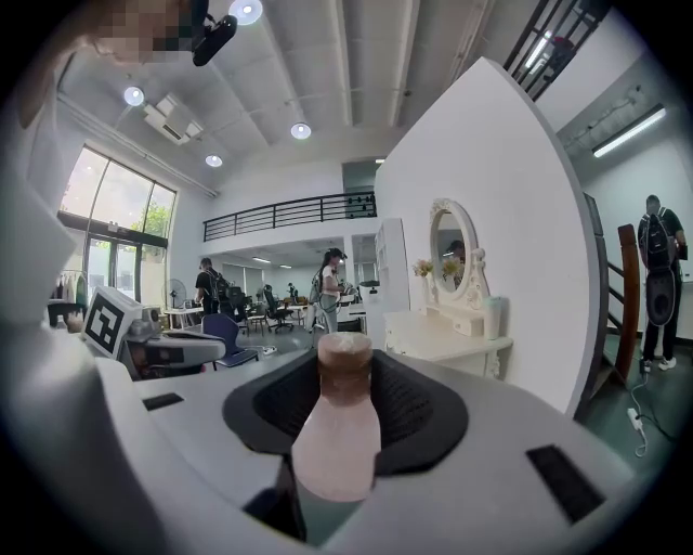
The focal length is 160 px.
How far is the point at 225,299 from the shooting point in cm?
299.3

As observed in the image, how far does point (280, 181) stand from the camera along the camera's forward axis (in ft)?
15.25

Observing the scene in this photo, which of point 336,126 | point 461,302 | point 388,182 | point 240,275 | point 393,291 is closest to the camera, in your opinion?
point 461,302

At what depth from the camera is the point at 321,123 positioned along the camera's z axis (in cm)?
401.8

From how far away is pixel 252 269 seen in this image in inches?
246.60

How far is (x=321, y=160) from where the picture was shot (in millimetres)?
4547

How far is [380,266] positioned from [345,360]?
2.85m

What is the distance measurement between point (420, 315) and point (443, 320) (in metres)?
0.23

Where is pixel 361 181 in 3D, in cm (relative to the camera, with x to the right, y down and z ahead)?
(47.3, -294.5, 478.9)

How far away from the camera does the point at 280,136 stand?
417.2 centimetres

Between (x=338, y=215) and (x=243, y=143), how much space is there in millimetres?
4166

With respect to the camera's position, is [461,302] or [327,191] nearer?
[461,302]

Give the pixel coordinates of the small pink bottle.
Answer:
(338, 428)

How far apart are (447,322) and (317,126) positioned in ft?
20.20

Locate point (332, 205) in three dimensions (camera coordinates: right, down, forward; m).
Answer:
(-0.385, -2.006, 4.549)

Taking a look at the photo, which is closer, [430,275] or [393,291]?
[430,275]

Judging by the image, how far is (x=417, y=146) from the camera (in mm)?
1256

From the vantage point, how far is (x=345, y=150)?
4474mm
